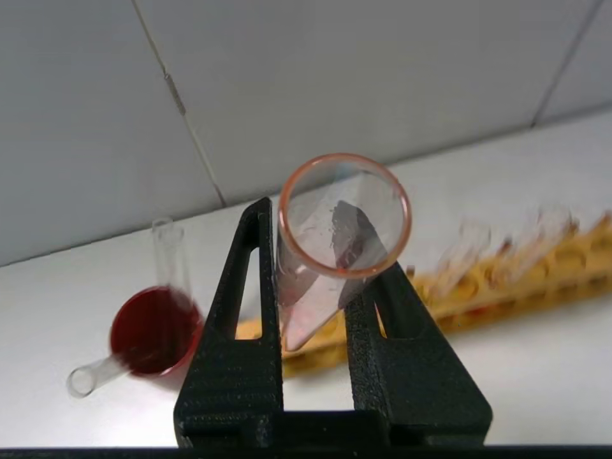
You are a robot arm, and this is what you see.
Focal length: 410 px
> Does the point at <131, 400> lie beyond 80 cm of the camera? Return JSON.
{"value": false}
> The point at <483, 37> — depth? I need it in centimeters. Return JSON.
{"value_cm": 42.1}
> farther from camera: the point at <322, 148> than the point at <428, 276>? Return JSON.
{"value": true}
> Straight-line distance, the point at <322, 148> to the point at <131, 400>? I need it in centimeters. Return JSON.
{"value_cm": 34.6}
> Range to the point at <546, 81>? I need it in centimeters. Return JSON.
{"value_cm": 49.5}
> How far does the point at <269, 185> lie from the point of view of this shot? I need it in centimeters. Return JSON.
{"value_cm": 52.4}
